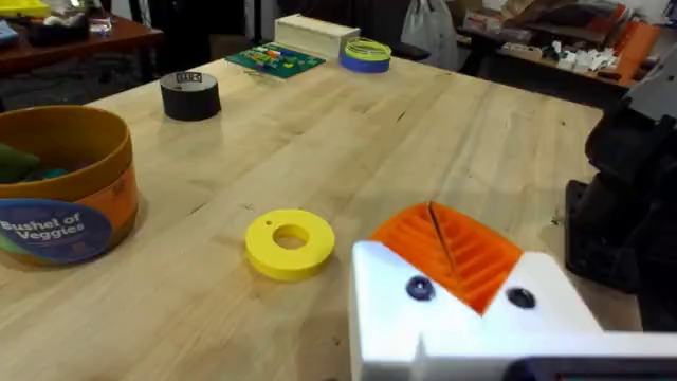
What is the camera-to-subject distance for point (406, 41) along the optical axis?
1619 millimetres

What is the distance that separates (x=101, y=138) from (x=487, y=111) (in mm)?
657

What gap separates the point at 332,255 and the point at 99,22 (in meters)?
1.335

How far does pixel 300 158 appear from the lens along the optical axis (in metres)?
0.543

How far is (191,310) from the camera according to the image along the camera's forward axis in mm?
326

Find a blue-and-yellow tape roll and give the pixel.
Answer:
(365, 53)

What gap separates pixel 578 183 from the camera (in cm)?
54.3

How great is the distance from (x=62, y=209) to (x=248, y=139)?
0.295m

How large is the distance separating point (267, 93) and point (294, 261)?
0.442 metres

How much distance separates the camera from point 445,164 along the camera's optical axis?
1.879 ft

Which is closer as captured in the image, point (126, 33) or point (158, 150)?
point (158, 150)

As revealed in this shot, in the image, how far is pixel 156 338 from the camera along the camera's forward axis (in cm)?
30.3

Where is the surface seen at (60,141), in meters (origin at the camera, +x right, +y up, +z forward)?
(-0.283, 0.055, 0.397)

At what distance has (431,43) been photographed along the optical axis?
1.584 m

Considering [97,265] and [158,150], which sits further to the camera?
[158,150]

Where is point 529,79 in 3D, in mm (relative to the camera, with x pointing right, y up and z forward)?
(923, 544, 1832)

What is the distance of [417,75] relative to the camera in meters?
0.895

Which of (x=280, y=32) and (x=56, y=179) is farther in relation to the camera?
(x=280, y=32)
